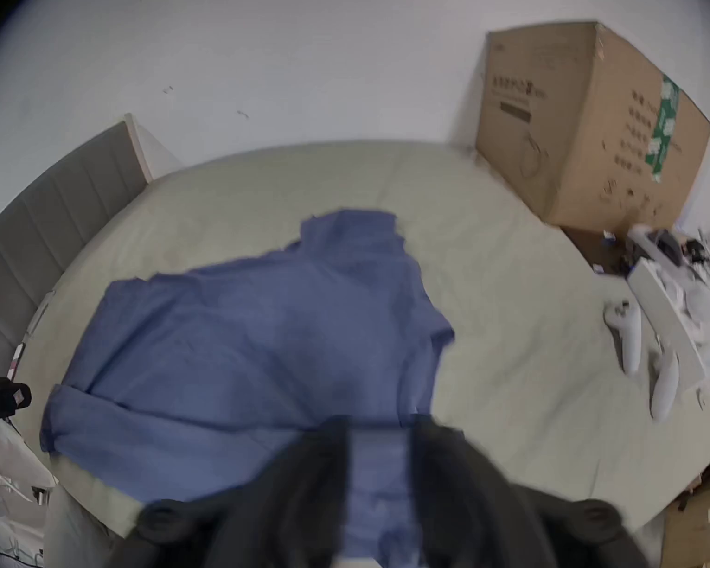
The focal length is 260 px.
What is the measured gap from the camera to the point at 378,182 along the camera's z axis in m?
0.619

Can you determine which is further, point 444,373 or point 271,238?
point 271,238

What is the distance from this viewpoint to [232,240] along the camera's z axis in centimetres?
47.8

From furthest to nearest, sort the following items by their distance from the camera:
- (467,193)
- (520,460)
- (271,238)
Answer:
(467,193), (271,238), (520,460)

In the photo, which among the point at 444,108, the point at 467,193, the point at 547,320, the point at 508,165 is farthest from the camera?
the point at 444,108

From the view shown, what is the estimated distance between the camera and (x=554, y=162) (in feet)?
1.445

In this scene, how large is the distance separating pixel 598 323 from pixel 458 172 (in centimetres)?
55.6

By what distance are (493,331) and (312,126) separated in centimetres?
98.3

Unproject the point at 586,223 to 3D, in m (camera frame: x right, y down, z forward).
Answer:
(0.562, -0.167, 0.470)

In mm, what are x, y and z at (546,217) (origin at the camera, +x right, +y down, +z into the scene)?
(439, -166, 493)

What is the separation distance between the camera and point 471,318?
12.52 inches

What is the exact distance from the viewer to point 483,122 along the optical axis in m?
0.807

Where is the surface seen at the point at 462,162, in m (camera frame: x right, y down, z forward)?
(0.338, -0.402, 0.754)

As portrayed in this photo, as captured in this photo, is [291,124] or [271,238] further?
[291,124]

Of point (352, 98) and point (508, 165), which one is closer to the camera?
point (508, 165)

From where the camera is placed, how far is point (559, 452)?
0.592ft

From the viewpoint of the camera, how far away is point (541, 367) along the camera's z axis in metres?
0.258

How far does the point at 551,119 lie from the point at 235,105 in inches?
42.13

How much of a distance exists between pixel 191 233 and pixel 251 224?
15.5 cm

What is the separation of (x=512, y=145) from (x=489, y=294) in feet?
1.888

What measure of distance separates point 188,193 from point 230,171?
163mm

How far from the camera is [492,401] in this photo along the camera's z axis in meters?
0.237

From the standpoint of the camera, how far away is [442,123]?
2.888 ft
